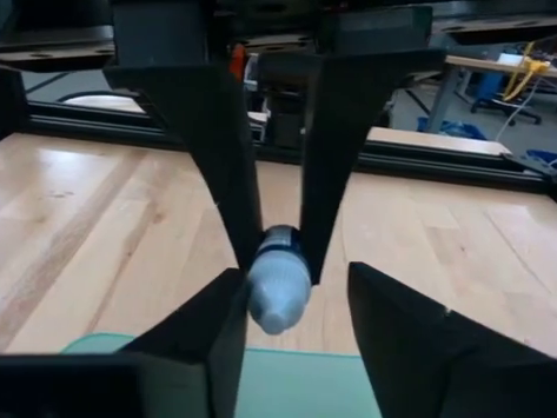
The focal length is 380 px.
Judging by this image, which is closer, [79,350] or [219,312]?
[219,312]

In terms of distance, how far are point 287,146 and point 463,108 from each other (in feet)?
10.03

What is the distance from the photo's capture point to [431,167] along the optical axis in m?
0.50

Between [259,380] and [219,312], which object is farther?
[259,380]

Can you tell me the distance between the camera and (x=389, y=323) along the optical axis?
3.10 inches

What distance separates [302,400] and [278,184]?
28.1 cm

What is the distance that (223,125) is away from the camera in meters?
0.10

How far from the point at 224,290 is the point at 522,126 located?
138.64 inches

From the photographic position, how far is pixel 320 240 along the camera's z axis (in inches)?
4.52

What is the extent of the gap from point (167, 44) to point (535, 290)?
1.238 feet

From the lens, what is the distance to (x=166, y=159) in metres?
0.46

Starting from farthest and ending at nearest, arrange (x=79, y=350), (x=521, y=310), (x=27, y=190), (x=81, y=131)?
1. (x=81, y=131)
2. (x=27, y=190)
3. (x=521, y=310)
4. (x=79, y=350)

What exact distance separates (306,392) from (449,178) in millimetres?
394

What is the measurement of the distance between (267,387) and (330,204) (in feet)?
0.41

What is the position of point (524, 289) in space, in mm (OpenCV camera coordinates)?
(218, 71, 344)

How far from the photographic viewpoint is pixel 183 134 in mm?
101

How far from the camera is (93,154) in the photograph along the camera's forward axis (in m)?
0.45

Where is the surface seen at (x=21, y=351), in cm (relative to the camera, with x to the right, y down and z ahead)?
(-16.4, 9.1, 23.2)

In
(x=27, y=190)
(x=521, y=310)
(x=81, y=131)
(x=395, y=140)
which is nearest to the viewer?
(x=521, y=310)

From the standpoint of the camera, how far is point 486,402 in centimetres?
5.1

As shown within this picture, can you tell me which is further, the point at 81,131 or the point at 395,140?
the point at 395,140

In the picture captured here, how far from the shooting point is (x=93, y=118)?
512 millimetres

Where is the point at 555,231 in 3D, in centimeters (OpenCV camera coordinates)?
(30.6, 2.5, 43.1)
